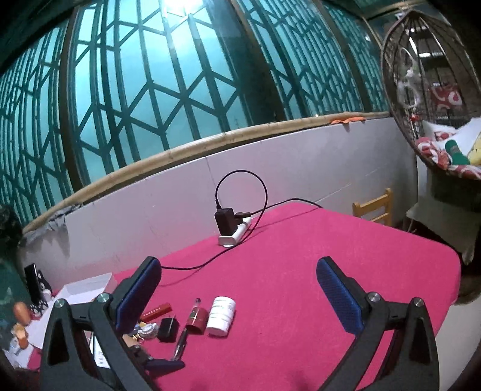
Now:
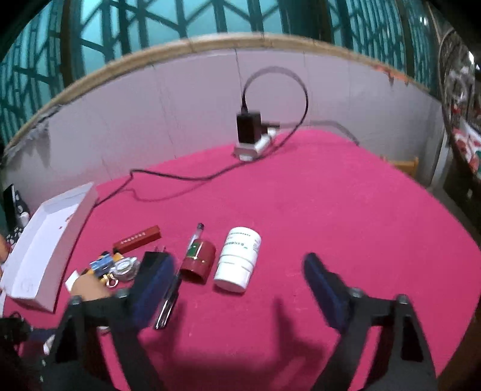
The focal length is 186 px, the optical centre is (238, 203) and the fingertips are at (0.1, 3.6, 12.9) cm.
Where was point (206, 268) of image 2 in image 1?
[202, 323]
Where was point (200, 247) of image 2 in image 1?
[198, 311]
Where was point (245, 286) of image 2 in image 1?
[226, 331]
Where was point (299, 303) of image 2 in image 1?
[263, 338]
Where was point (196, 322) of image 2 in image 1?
[198, 356]
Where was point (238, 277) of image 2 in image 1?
[220, 325]
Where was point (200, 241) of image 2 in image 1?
[197, 308]
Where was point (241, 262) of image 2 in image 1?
[221, 316]
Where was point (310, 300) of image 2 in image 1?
[271, 335]
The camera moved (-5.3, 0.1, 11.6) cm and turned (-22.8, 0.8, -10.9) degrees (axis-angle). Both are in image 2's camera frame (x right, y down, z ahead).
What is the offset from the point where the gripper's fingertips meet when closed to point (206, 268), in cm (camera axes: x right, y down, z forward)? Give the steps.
In image 1: (202, 323)
Lens distortion: too large to triangulate
Depth ≈ 17.5 cm
Right of the camera ≈ -3.3 cm
Down from the camera ≈ 6.5 cm
Offset = (right, down, depth) − fingertips = (-3.3, 6.5, 17.5) − (0.1, 3.6, 12.9) = (-3.4, 2.9, 4.6) cm
Is that point where the fingertips would close? no
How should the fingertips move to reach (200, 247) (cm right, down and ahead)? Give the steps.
In image 1: (198, 311)
Lens distortion: too large to triangulate
Depth ≈ 18.6 cm
Right of the camera ≈ -4.0 cm
Down from the camera ≈ 4.6 cm
Offset = (right, down, depth) − fingertips = (-4.0, 4.6, 18.6) − (0.1, 3.6, 12.9) = (-4.1, 1.0, 5.7) cm
Is that point where the fingertips would close? no
